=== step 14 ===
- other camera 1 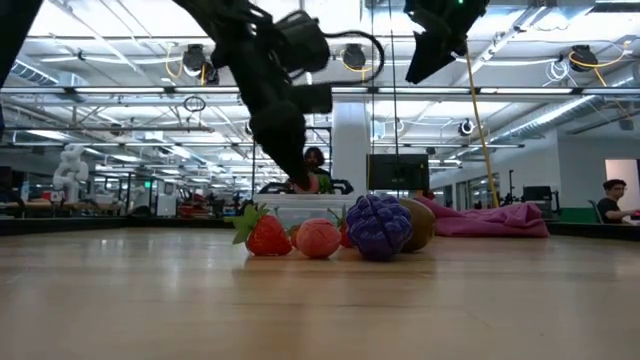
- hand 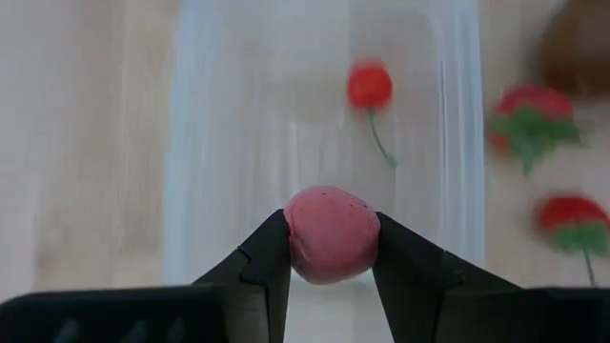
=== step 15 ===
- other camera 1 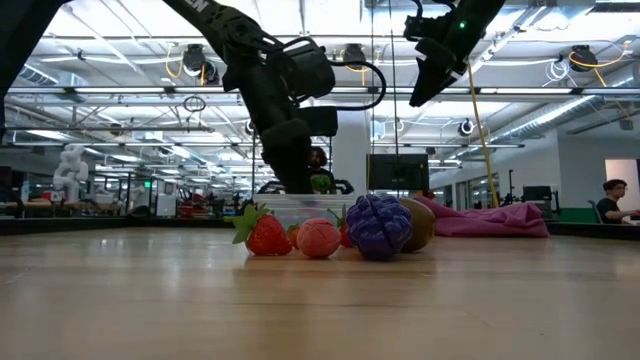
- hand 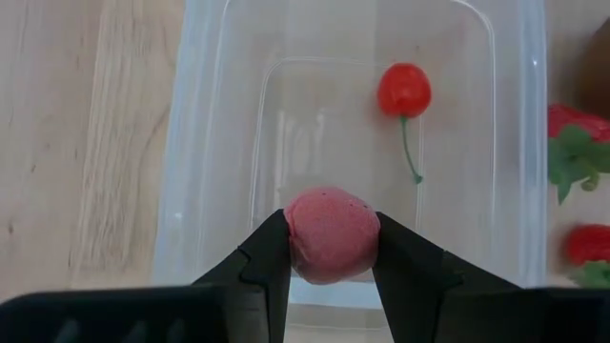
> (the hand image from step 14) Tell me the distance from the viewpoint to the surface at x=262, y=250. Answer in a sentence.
It's about 7.5 cm away.
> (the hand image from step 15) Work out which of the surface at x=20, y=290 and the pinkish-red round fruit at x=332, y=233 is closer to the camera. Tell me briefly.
Going with the pinkish-red round fruit at x=332, y=233.
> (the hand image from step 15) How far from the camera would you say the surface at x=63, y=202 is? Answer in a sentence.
Its depth is about 14.6 cm.
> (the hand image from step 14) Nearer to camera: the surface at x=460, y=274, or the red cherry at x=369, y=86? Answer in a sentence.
That's the surface at x=460, y=274.
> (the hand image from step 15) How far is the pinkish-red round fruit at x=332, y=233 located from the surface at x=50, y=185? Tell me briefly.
Around 14.3 cm.
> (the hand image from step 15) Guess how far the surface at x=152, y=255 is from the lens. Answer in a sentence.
That's 14.5 cm.
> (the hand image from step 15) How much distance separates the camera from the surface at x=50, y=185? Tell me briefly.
Roughly 14.6 cm from the viewpoint.
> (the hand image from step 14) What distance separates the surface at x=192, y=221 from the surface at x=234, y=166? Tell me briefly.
Close to 4.0 cm.
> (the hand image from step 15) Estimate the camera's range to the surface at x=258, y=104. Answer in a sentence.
It's 15.2 cm away.
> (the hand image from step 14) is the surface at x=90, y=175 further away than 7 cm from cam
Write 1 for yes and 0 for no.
1
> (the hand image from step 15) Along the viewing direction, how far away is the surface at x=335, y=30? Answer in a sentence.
It's about 15.6 cm away.
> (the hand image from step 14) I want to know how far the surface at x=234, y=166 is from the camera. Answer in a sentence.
It's 17.6 cm away.
